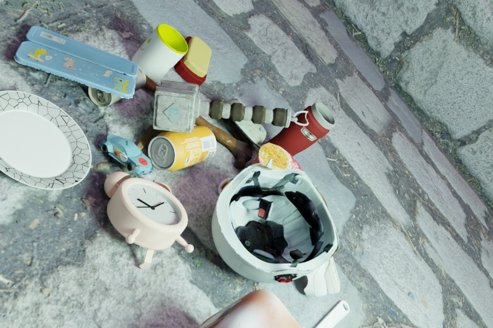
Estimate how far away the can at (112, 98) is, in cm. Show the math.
Edges: (89, 98), (146, 79)
Actual size across the line of sight ≈ 12.2 cm
Size in the image = √((146 − 89)² + (98 − 79)²) = 60 px
Focal length ≈ 490 px
Distance from the camera = focal length × actual size / size in the image = 490 × 12.2 / 60 = 99.6 cm
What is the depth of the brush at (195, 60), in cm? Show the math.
Edges: (203, 40), (186, 81)
Actual size across the line of sight ≈ 11.5 cm
Size in the image = √((203 − 186)² + (81 − 40)²) = 44 px
Distance from the camera = focal length × actual size / size in the image = 490 × 11.5 / 44 = 128.1 cm
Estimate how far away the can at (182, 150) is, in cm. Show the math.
Edges: (147, 155), (216, 142)
Actual size across the line of sight ≈ 14.4 cm
Size in the image = √((216 − 147)² + (155 − 142)²) = 70 px
Distance from the camera = focal length × actual size / size in the image = 490 × 14.4 / 70 = 100.8 cm
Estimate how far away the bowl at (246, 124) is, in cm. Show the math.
Edges: (230, 99), (260, 145)
Actual size across the line of sight ≈ 13.9 cm
Size in the image = √((260 − 230)² + (145 − 99)²) = 55 px
Distance from the camera = focal length × actual size / size in the image = 490 × 13.9 / 55 = 123.8 cm
